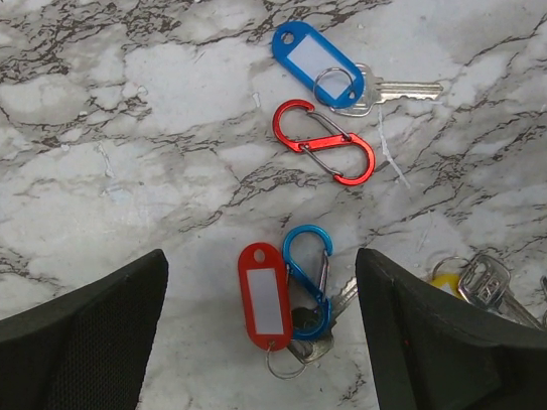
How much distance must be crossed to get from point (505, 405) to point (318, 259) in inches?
4.97

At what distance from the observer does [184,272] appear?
18.1 centimetres

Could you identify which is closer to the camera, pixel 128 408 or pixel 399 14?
pixel 128 408

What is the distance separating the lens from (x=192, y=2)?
182mm

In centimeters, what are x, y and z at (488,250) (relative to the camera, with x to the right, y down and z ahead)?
(10.1, 2.1, 18.2)

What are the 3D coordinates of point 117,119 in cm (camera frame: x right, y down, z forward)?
(-7.1, -3.9, 18.1)

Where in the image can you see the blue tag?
[307, 54]

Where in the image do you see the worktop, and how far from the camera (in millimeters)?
[106, 113], 181 millimeters

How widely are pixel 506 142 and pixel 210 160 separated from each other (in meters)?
0.14

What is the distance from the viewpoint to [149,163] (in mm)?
181

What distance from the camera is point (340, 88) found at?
0.589 feet

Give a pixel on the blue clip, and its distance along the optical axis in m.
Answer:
(309, 276), 0.181 m

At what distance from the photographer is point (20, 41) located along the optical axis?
0.593 feet

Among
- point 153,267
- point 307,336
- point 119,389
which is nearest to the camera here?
point 119,389

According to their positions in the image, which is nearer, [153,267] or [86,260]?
[153,267]

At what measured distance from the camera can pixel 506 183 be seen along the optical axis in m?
0.18

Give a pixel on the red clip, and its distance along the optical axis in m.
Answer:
(324, 141), 0.176 m

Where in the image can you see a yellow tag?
[445, 282]

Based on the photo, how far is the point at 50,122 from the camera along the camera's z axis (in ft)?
0.59

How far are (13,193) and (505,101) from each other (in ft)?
0.76

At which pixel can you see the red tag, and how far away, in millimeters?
(264, 299), 178 millimeters

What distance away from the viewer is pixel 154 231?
0.593 feet

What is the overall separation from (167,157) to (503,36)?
16.7 cm
